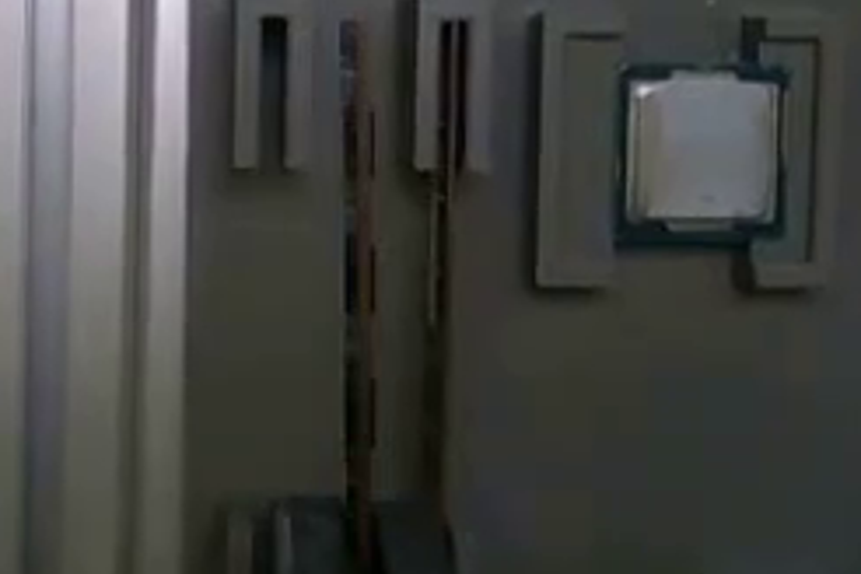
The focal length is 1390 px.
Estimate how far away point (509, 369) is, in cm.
29.8
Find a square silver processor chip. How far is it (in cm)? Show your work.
Location: (701, 124)
Edges: (701, 71), (701, 229)
Apparent span = 229 - 71 = 158 px
True span ~ 3.3 cm
Distance = focal length * true span / apparent span = 1390 * 3.3 / 158 = 29.0 cm
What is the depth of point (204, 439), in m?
0.297
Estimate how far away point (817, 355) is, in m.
0.302
